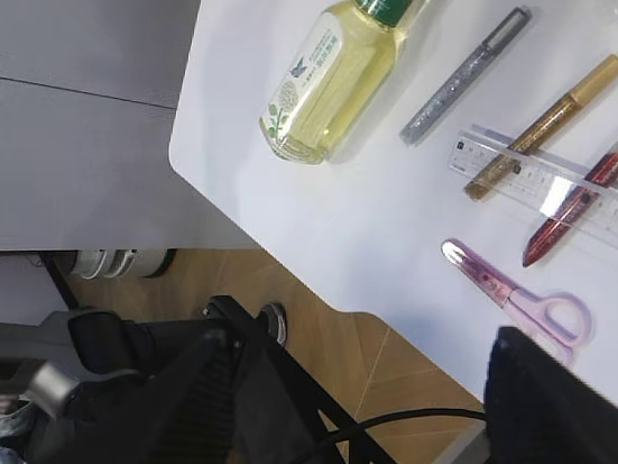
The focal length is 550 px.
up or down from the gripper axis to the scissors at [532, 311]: down
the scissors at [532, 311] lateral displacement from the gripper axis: 12.3 cm right
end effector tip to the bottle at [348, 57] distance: 35.7 cm
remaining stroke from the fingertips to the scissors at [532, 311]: 21.4 cm
